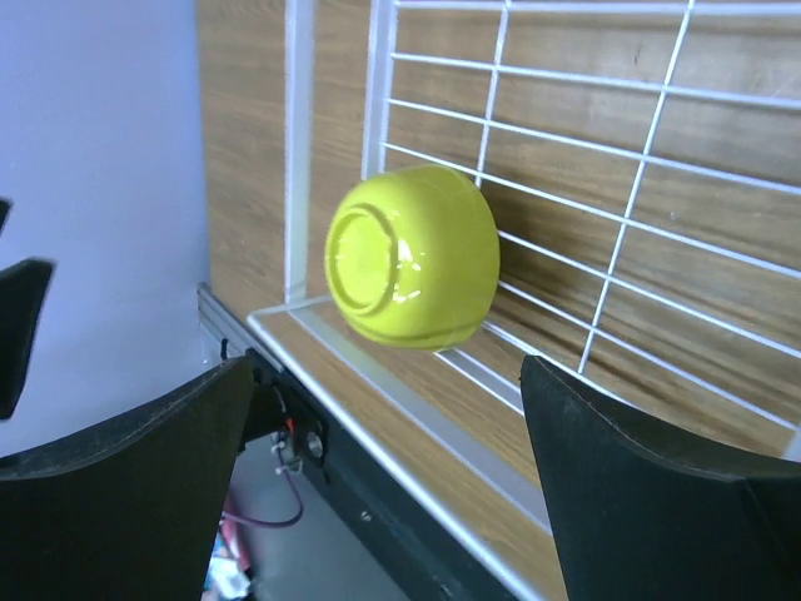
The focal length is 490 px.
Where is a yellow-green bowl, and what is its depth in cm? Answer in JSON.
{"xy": [413, 256], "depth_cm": 24.2}
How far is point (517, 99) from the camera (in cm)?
28.7
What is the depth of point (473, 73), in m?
0.307
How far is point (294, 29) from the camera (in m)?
0.258
